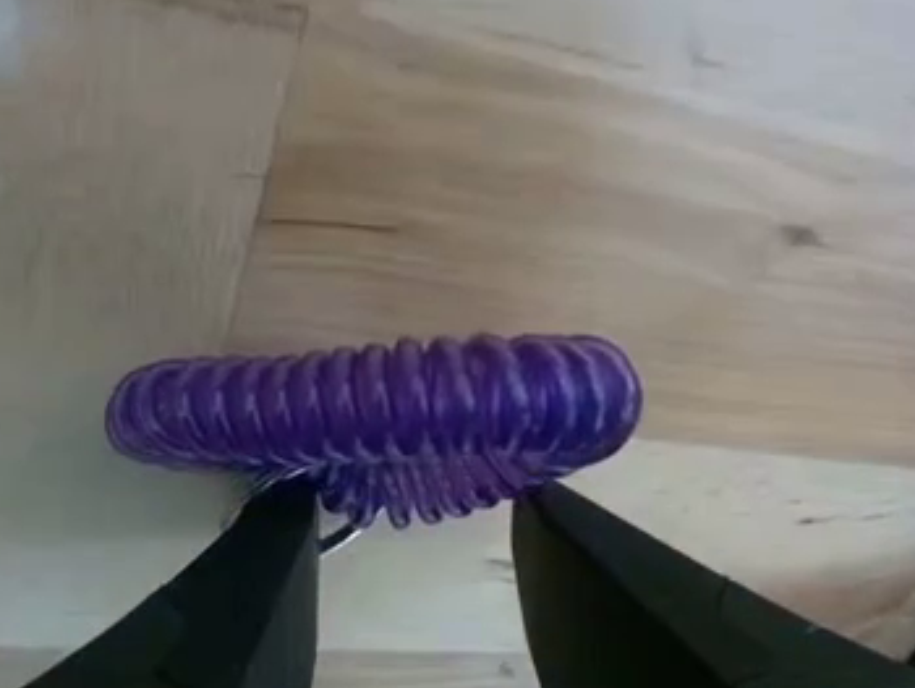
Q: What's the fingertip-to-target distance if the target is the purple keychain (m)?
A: Approximately 0.022 meters
